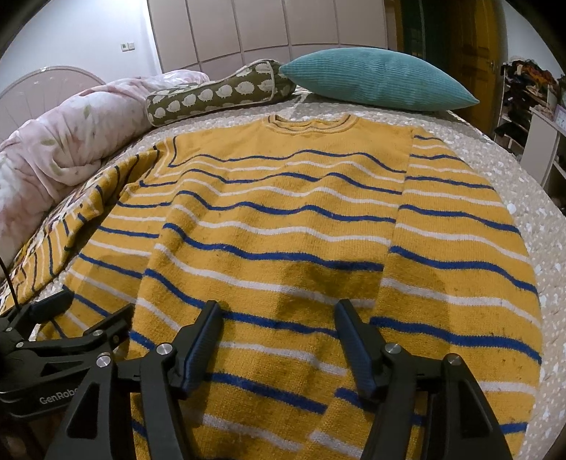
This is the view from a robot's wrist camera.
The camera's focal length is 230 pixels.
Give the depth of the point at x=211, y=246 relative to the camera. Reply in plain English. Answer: The point at x=211, y=246 sits about 0.142 metres away.
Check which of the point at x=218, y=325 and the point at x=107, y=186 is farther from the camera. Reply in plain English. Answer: The point at x=107, y=186, by depth.
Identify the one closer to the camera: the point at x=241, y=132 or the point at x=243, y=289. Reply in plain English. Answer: Should be the point at x=243, y=289.
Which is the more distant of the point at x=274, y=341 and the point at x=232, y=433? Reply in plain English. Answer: That's the point at x=274, y=341.
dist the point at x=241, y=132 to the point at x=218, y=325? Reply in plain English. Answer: About 0.277 metres apart.
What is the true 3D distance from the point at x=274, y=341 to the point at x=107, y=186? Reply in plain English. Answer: It's about 0.249 metres.
